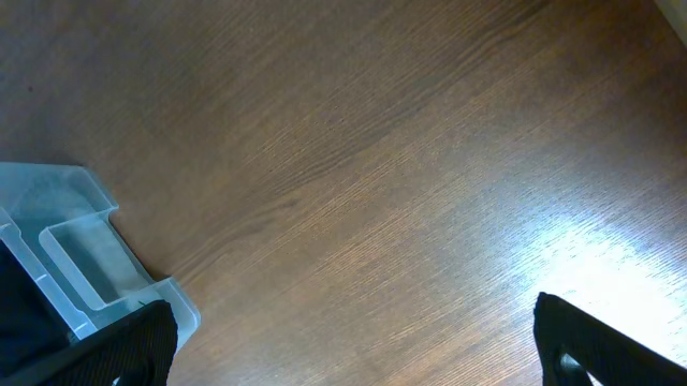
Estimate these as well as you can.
- how far away is pixel (531, 296) from the camera in this shot
Give it in centimetres.
- around 35.8 cm
- how far away is pixel (99, 78) from the camera in this shot
Give it in centimetres.
- around 39.4 cm
- how far away is pixel (148, 312) from the camera in this shot
Give it in centimetres.
- around 8.4 cm
- how far away is pixel (436, 137) from the camera in this shot
Give it in centimetres.
- around 35.1 cm
- how far away is pixel (630, 168) from the camera in this shot
Give it in centimetres.
- around 32.9 cm
- how far away is pixel (23, 53) from the camera in this shot
Give it in centimetres.
- around 40.4 cm
- Give me the depth of pixel (177, 251). Give it in centimetres.
- around 40.9 cm
